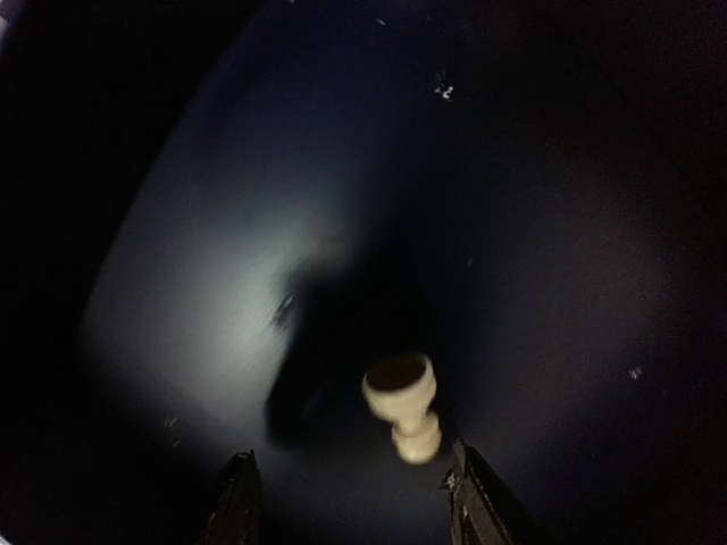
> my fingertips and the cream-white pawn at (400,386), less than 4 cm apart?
yes
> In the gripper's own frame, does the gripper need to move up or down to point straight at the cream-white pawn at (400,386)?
up
